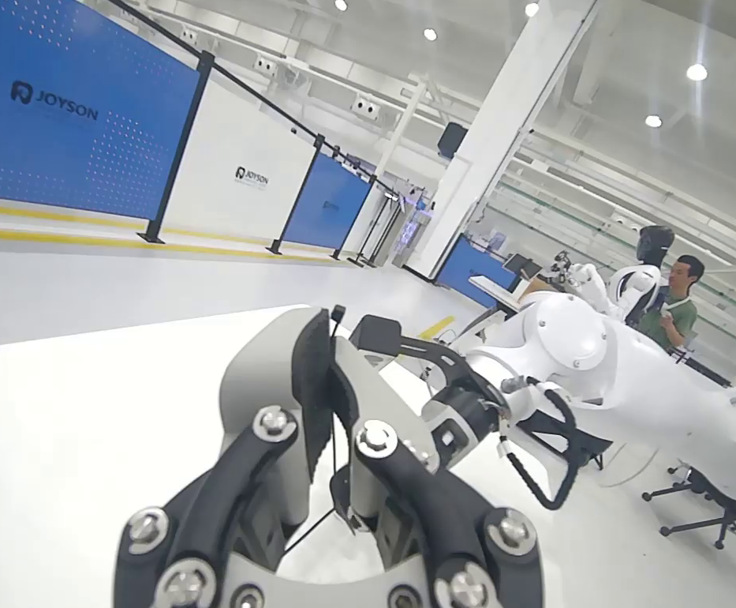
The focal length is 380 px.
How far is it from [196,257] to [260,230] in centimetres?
84.1

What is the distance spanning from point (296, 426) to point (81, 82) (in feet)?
7.504

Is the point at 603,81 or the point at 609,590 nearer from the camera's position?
the point at 609,590

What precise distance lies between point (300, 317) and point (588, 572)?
223.8cm

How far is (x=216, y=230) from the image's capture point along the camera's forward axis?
114.31 inches

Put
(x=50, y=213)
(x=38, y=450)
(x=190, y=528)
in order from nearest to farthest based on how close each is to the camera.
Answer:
(x=190, y=528) < (x=38, y=450) < (x=50, y=213)

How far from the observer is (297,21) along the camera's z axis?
5417 mm

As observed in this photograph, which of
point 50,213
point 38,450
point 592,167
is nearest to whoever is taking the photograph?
point 38,450

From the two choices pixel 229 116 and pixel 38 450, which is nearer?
pixel 38 450

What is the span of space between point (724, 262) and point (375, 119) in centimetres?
495.9

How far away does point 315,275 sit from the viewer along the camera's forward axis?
3.559m

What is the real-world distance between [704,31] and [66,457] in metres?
5.537

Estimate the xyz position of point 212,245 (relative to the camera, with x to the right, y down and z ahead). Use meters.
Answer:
(-1.214, -0.462, 2.890)

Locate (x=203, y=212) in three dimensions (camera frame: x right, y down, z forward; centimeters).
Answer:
(-120.5, -68.2, 270.9)

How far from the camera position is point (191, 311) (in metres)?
1.859

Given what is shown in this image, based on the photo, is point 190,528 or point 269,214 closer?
point 190,528

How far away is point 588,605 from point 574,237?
516.7 cm

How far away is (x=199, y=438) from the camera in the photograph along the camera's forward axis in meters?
0.348

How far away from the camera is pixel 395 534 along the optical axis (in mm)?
78

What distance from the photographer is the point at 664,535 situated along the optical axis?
2.273 meters

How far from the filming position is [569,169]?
560.4 centimetres

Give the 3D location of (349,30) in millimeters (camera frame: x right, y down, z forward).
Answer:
(-258, -3767, 5409)

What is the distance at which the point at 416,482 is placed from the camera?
0.246 feet
